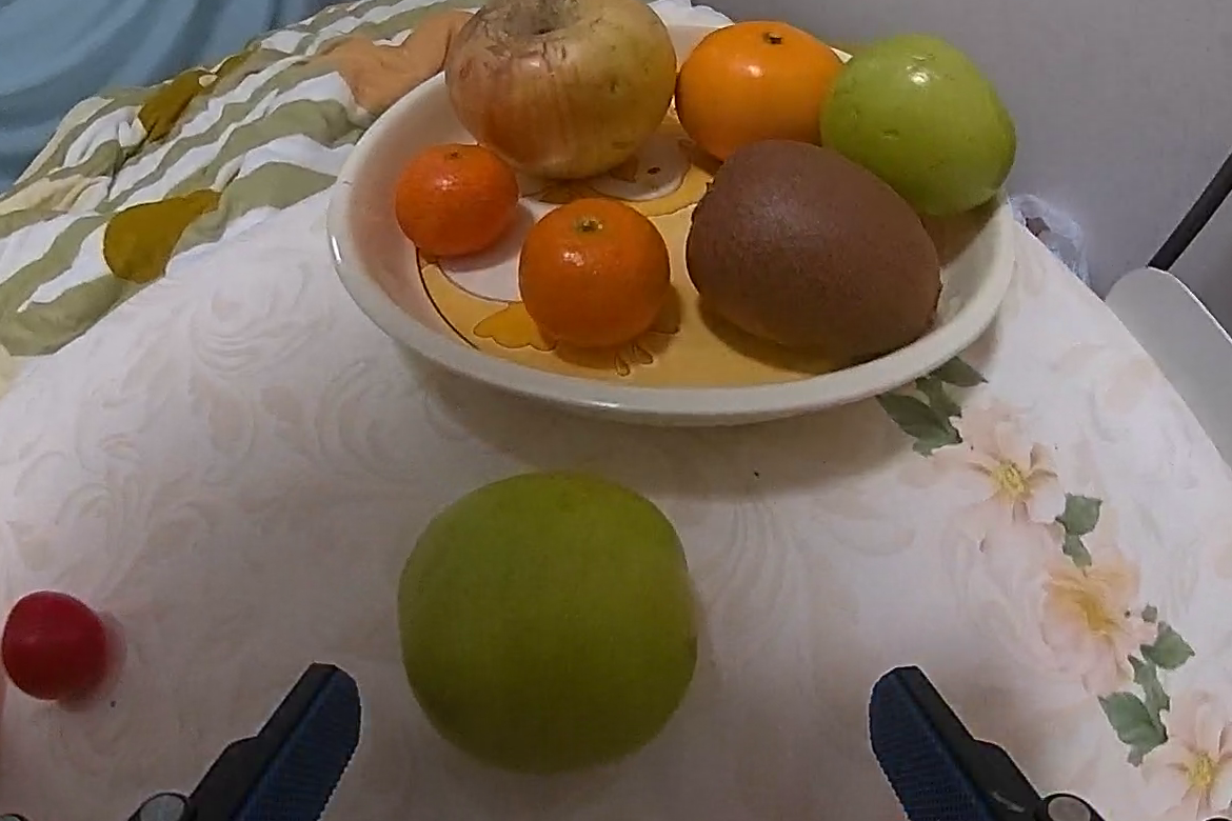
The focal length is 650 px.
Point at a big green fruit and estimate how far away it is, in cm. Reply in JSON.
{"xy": [547, 616], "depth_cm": 8.9}
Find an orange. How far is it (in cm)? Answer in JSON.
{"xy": [594, 264], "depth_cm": 13.9}
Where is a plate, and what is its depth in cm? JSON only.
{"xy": [453, 312], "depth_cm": 17.0}
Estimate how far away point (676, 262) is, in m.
0.176
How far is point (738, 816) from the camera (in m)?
0.115
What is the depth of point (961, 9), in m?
0.488
